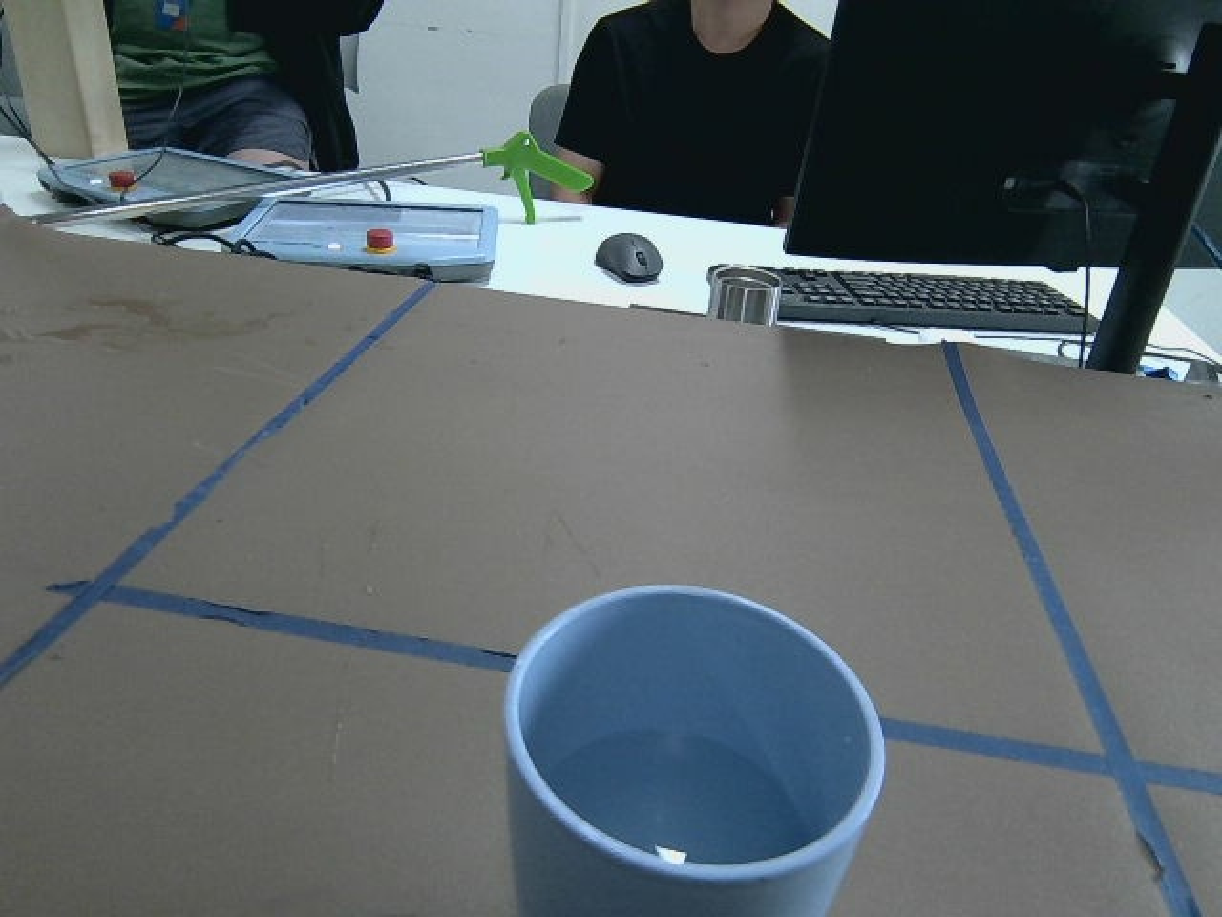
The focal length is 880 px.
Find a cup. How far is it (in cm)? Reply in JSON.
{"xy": [694, 744], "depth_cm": 23.5}
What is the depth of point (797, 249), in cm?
73.3
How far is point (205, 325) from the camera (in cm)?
59.3
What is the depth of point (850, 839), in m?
0.161
